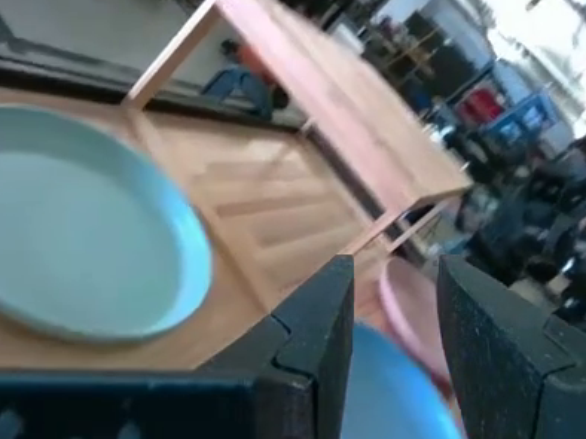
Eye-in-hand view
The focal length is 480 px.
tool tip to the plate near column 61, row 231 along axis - 7in
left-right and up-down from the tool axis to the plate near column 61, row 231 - left 8in / down 3in
